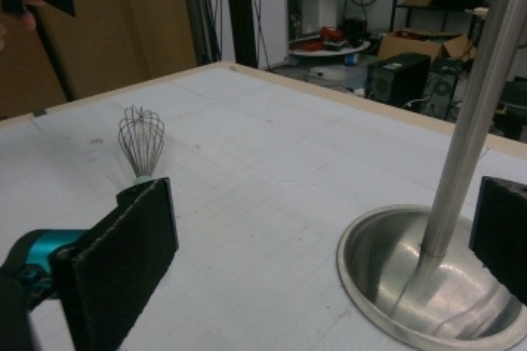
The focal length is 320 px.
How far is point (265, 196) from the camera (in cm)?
34.4
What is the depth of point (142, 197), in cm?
7.4
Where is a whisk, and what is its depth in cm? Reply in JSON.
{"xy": [141, 126], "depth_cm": 49.3}
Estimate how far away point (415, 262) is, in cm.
26.0
